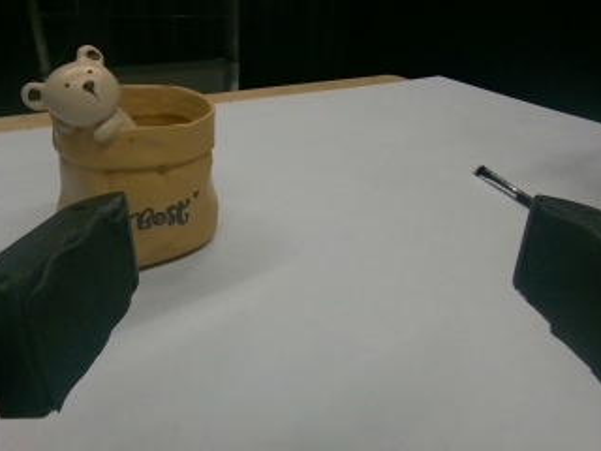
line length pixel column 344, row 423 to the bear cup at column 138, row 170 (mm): 137
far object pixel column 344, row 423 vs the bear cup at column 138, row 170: bear cup at column 138, row 170
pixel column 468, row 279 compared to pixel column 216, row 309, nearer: pixel column 216, row 309
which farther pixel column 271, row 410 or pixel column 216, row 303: pixel column 216, row 303
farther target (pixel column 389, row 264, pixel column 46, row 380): pixel column 389, row 264
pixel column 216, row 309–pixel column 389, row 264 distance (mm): 103
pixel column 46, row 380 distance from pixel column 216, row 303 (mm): 137
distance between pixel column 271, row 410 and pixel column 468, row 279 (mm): 139
